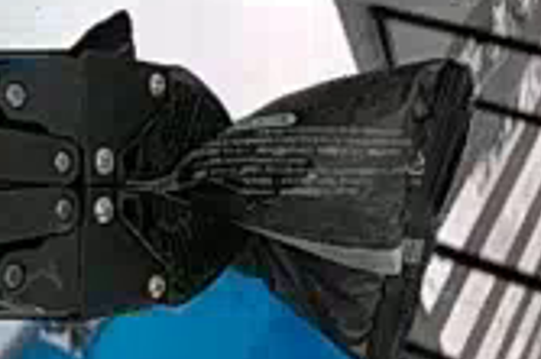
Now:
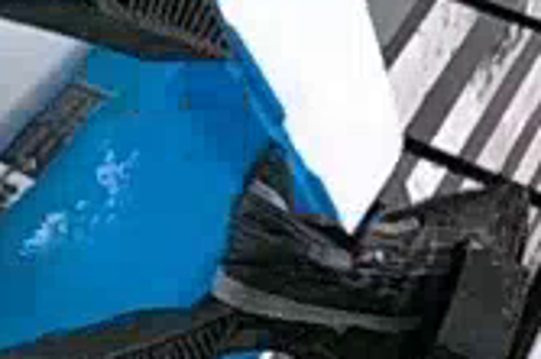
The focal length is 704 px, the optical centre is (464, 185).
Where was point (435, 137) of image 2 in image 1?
[441, 231]
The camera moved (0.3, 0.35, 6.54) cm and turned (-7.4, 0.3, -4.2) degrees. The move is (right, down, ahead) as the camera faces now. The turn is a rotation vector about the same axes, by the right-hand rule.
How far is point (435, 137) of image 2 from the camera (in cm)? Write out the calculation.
In image 1: (441, 231)
Lens distortion: small
Without the rotation = (441, 231) rotated by (7.4, -0.3, 4.2) degrees = (437, 138)
Disparity in x = 437 - 435 = 2 px, too small to triangulate
Depth ≈ 322.7 cm
